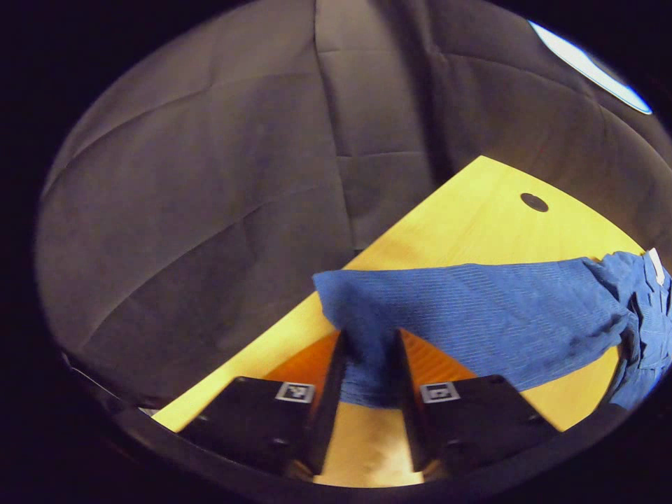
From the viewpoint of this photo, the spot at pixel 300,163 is 45.2 centimeters away.
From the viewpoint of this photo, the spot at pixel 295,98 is 35.0 centimeters away.
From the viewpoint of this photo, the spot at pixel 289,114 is 37.1 centimeters away.
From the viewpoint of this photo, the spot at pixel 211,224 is 42.6 centimeters away.
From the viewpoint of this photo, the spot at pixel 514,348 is 11.7 centimeters away.
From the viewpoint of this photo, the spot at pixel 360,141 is 44.6 centimeters away.
